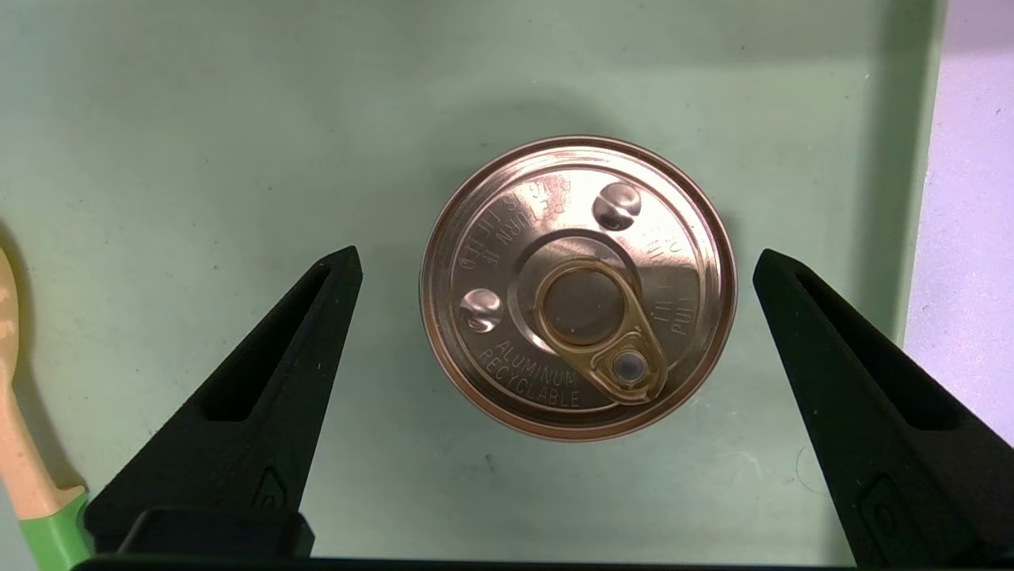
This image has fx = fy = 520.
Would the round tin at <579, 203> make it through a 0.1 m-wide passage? yep
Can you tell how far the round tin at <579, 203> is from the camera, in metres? 0.11
